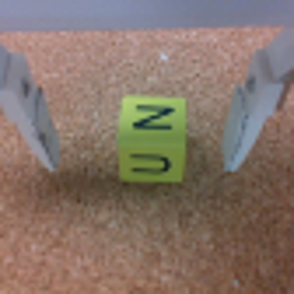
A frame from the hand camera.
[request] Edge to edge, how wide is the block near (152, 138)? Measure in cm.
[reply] Roughly 3.3 centimetres.
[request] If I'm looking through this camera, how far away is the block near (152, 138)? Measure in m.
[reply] Close to 0.181 metres.
